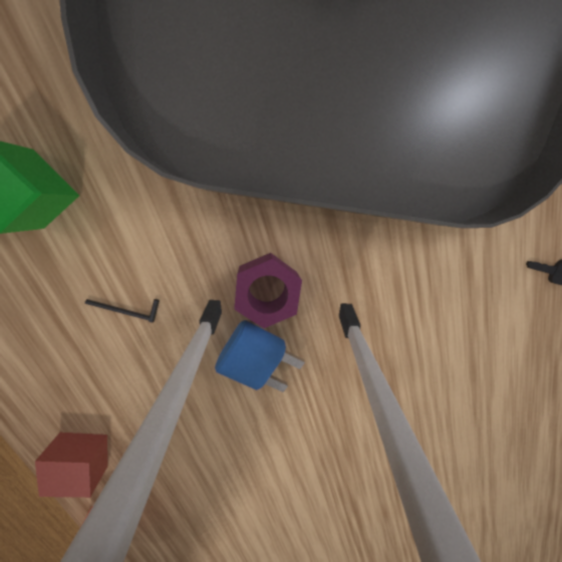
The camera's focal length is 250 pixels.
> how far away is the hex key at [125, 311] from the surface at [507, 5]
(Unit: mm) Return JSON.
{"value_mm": 278}
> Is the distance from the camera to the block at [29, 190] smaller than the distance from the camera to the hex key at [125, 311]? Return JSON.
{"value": true}
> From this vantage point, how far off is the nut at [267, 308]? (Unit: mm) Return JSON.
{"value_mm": 161}
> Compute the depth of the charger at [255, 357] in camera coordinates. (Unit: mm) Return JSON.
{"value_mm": 160}
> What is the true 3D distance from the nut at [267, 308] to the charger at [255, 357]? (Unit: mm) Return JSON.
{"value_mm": 32}
